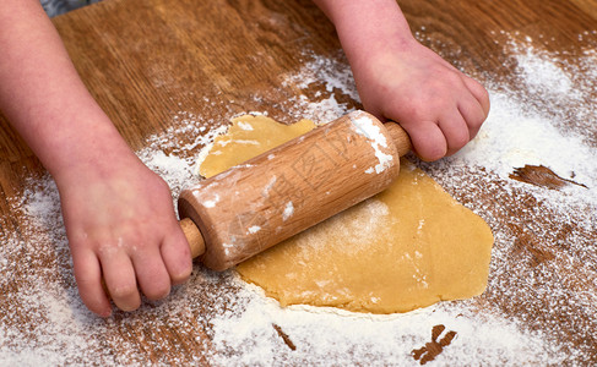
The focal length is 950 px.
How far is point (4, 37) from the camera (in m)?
0.60
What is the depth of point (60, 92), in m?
0.58
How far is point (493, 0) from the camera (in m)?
0.77
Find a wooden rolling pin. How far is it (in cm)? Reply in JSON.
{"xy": [291, 187], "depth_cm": 55.9}
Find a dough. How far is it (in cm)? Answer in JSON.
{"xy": [367, 239], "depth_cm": 59.3}
